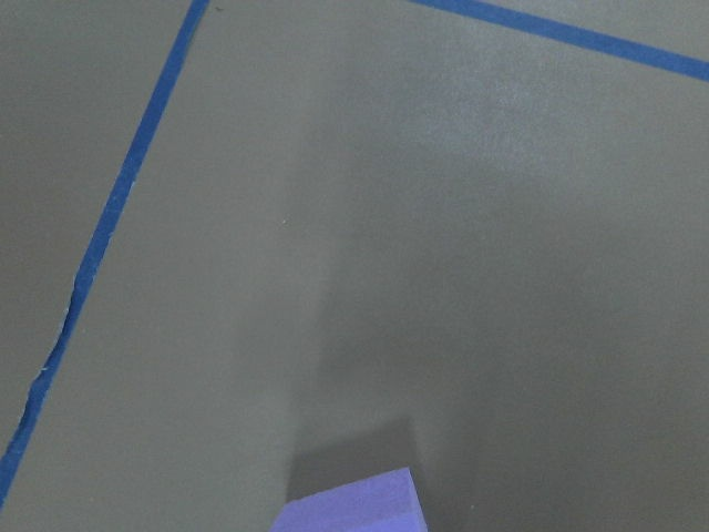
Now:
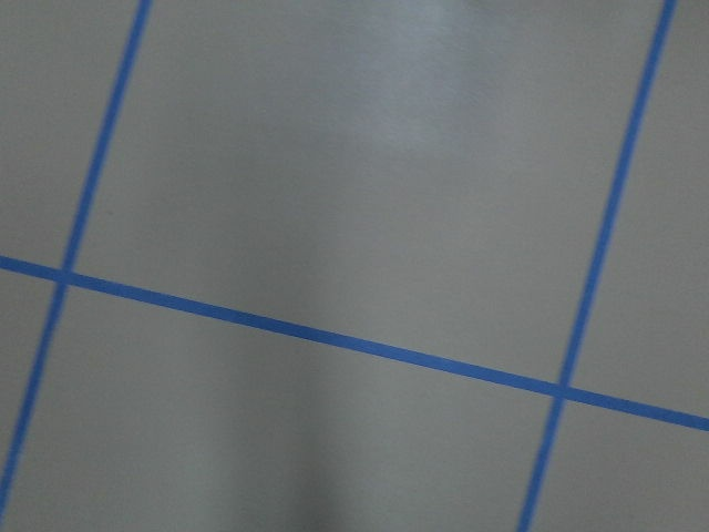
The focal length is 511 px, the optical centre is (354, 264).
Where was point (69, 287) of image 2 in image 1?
out of view
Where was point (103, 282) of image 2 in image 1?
out of view
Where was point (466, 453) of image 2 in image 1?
out of view
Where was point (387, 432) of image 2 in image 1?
[644, 175]
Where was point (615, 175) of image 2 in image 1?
out of view
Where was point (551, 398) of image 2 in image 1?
out of view
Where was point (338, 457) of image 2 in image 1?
[562, 205]
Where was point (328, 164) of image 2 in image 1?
out of view
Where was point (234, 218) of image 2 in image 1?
out of view
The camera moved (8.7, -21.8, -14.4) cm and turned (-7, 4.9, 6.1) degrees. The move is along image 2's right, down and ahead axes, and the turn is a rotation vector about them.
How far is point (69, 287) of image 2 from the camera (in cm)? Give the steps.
In image 1: out of view, so can't triangulate
Depth by eye ≈ 39.4 cm
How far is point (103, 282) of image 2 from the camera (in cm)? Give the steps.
In image 1: out of view, so can't triangulate
Depth by eye ≈ 39.5 cm
